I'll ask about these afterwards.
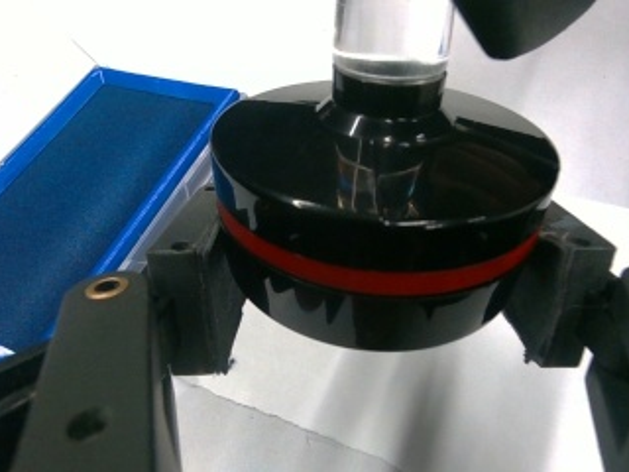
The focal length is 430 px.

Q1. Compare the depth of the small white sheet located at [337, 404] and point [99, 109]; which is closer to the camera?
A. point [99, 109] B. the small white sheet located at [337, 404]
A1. B

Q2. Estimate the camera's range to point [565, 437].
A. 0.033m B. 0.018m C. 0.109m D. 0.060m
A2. C

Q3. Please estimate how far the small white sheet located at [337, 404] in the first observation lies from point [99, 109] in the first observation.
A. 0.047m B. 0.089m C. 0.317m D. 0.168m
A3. D

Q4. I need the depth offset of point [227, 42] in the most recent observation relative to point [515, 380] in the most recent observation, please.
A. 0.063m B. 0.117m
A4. B

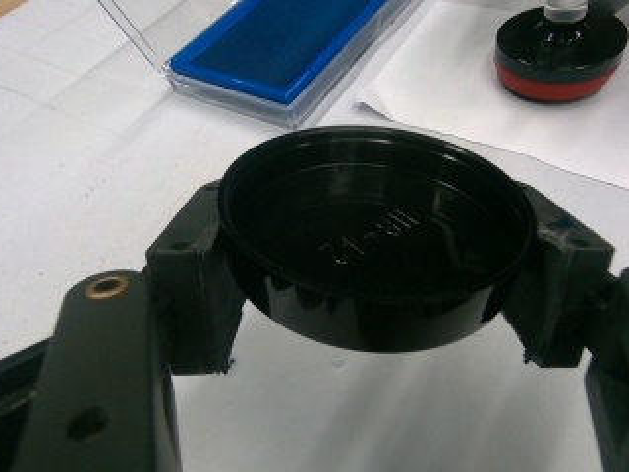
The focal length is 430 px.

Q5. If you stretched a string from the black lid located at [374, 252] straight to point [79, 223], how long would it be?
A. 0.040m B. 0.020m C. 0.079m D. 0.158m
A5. D

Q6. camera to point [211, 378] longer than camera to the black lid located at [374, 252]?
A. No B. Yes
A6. B

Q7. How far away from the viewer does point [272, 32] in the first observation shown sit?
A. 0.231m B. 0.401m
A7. A

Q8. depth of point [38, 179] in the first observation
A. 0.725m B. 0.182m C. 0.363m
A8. B

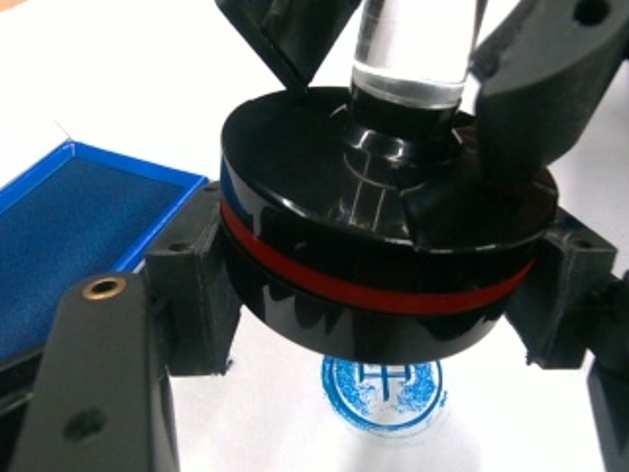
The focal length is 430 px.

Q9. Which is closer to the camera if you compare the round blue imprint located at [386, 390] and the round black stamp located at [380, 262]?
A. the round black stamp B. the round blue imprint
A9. A

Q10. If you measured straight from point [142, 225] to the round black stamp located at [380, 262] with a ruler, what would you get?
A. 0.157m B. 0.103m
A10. A

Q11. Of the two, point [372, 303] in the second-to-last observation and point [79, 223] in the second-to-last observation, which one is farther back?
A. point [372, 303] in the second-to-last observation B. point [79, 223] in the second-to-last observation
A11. B

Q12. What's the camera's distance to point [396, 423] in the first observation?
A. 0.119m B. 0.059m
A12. A

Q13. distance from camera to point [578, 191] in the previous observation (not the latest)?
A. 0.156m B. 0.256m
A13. A

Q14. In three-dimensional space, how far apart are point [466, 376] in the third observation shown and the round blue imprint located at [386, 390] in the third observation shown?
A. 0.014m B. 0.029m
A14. B

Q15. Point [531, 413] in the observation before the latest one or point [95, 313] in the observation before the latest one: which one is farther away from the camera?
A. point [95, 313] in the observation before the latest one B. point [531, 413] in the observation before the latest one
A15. B

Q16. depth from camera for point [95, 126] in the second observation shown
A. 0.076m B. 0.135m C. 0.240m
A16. C

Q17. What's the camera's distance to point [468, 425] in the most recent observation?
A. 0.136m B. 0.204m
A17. A

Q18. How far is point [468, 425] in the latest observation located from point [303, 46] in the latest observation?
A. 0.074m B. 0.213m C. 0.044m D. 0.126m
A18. D

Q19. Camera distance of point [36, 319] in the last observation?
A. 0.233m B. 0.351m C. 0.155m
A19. C

